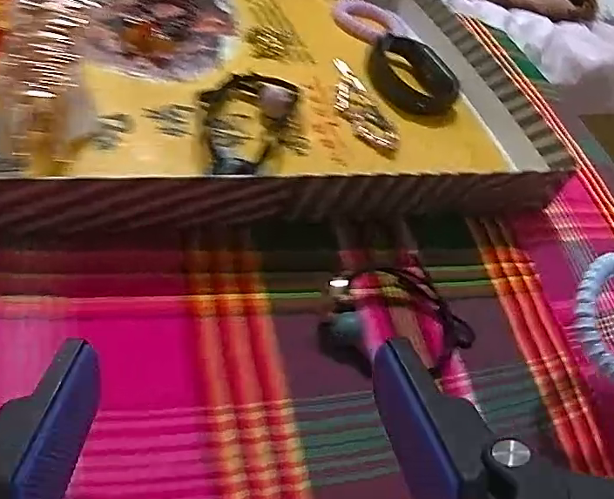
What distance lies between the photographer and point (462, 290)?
23.4 cm

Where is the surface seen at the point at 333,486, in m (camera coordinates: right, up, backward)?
(0.010, -0.076, -0.161)

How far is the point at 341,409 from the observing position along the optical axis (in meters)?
0.18

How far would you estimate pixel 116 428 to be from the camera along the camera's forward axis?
0.15 m

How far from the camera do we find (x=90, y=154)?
20.6 centimetres

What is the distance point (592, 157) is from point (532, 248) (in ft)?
0.51

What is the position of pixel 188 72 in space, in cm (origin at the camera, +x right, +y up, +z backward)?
(-5.9, 9.0, -25.8)

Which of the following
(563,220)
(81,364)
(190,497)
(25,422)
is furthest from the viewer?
(563,220)

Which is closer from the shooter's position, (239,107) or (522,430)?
(522,430)

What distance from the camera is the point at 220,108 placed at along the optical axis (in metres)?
0.25

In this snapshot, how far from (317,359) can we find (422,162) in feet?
0.44

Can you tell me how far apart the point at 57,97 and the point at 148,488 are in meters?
0.13

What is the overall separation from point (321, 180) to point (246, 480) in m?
0.11

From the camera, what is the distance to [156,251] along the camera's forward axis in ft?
0.63

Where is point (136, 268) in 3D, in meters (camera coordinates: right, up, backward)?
(-0.061, -0.007, -0.186)

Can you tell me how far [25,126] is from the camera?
0.16 metres

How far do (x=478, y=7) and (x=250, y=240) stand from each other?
0.59 metres

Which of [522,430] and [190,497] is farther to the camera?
[522,430]

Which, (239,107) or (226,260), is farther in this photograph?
(239,107)

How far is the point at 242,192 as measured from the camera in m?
0.19

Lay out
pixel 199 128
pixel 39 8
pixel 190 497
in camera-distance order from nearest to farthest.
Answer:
pixel 190 497, pixel 39 8, pixel 199 128

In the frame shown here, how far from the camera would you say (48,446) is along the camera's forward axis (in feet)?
0.27

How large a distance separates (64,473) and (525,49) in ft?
2.43
